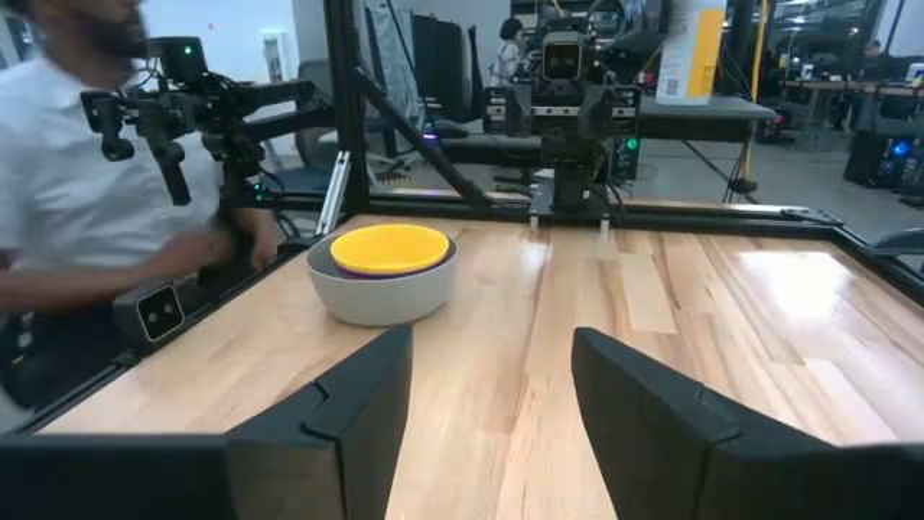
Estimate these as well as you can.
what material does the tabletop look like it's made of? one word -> wood
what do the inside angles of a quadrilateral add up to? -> 360 degrees
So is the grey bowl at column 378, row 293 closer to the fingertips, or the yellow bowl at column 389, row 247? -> grey bowl
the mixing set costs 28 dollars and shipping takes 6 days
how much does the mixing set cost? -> 28 dollars
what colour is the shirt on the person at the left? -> white
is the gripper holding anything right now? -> no, its jaws are open and empty.
